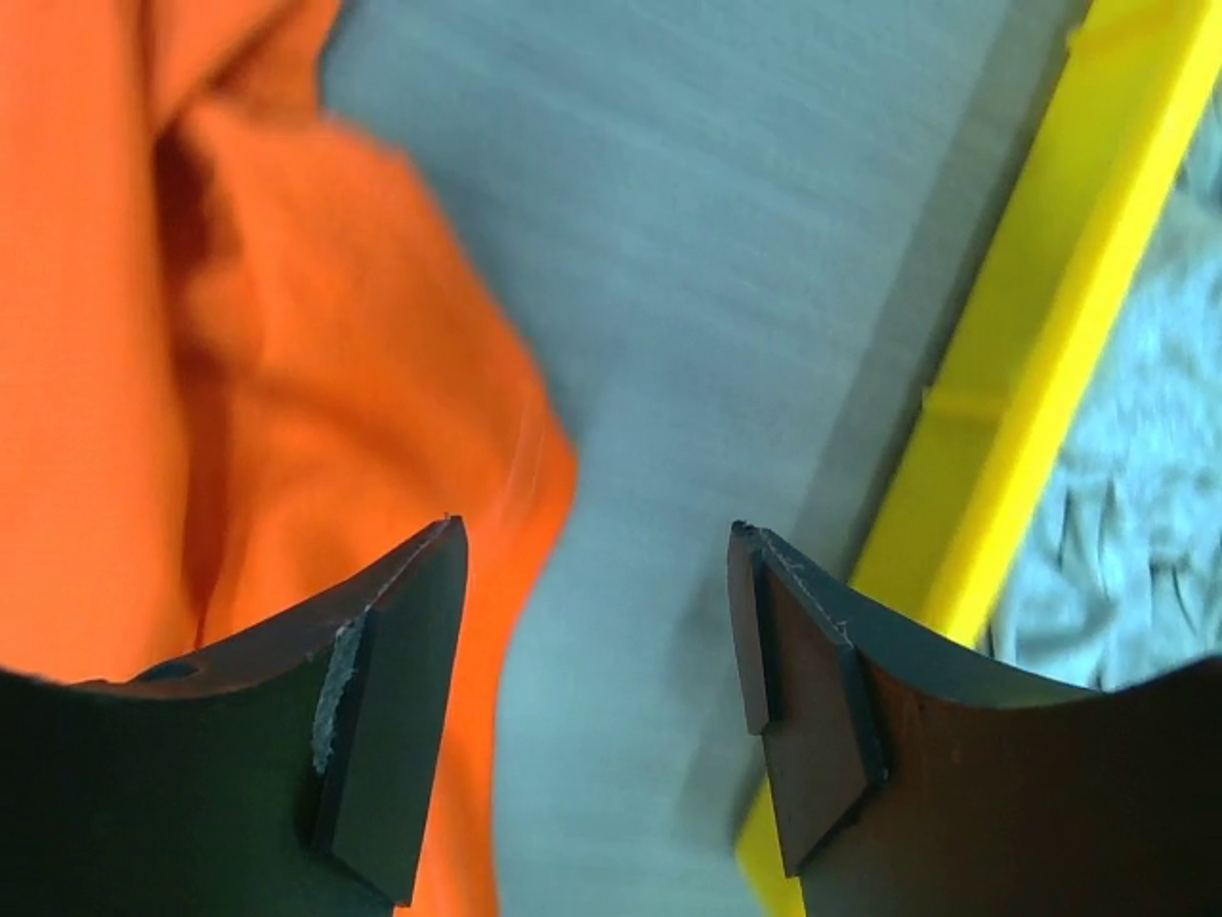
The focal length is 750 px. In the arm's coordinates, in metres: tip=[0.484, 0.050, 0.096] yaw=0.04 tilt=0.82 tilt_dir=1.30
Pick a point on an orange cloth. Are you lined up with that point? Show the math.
Orange cloth: pixel (264, 371)
Spot straight below the gripper: (537, 502)
Gap right in the image ≈ -0.067 m
Gap up in the image ≈ 0.035 m
Image right, in the arm's axes = (cos(yaw), sin(yaw)) = (cos(0.04), sin(0.04)) = (0.999, 0.040)
Image up, in the arm's axes = (-sin(yaw), cos(yaw)) = (-0.040, 0.999)
Move = gap right * image right + gap up * image up = -0.067 * (0.999, 0.040) + 0.035 * (-0.040, 0.999) = (-0.068, 0.032) m
New position = tip + move = (0.484, 0.050) + (-0.068, 0.032) = (0.416, 0.082) m
Length of the move = sqrt((-0.068)^2 + 0.032^2) = 0.075 m
Lined up (within 0.02 m)? 0.075 >= 0.02, so no
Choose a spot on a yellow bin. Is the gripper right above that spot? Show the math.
Yellow bin: pixel (1142, 65)
Spot straight below the gripper: (537, 502)
Gap right in the image ≈ 0.169 m
Gap up in the image ≈ 0.123 m
Image right, in the arm's axes = (cos(yaw), sin(yaw)) = (cos(0.04), sin(0.04)) = (0.999, 0.040)
Image up, in the arm's axes = (-sin(yaw), cos(yaw)) = (-0.040, 0.999)
Move = gap right * image right + gap up * image up = 0.169 * (0.999, 0.040) + 0.123 * (-0.040, 0.999) = (0.164, 0.130) m
New position = tip + move = (0.484, 0.050) + (0.164, 0.130) = (0.648, 0.180) m
Length of the move = sqrt(0.164^2 + 0.130^2) = 0.209 m
Lined up (within 0.02 m)? 0.209 >= 0.02, so no
